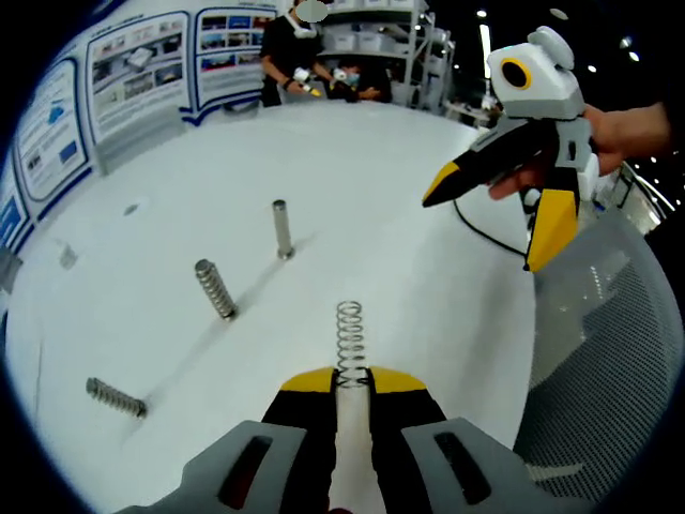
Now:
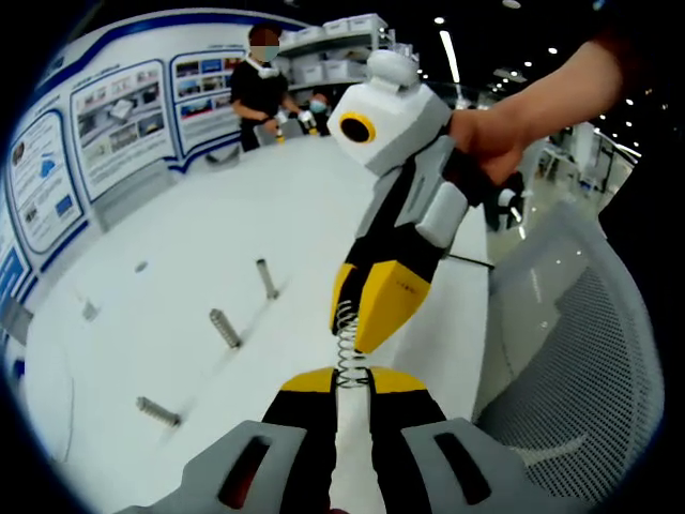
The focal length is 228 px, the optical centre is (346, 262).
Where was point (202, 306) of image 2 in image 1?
[192, 259]
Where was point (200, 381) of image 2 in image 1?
[177, 359]
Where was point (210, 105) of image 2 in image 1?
[233, 60]
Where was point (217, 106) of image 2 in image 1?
[240, 62]
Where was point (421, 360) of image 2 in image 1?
[469, 359]
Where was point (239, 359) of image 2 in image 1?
[231, 333]
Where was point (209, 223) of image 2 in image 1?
[217, 167]
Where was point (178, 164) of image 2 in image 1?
[192, 116]
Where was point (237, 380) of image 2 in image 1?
[226, 364]
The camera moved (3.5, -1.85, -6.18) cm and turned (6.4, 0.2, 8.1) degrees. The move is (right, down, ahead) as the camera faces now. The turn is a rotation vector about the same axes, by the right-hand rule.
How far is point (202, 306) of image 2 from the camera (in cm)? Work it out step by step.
In image 1: (192, 259)
Lens distortion: too large to triangulate
Estimated depth: about 26.5 cm
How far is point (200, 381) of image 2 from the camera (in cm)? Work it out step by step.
In image 1: (177, 359)
Lens distortion: too large to triangulate
Estimated depth: about 18.4 cm
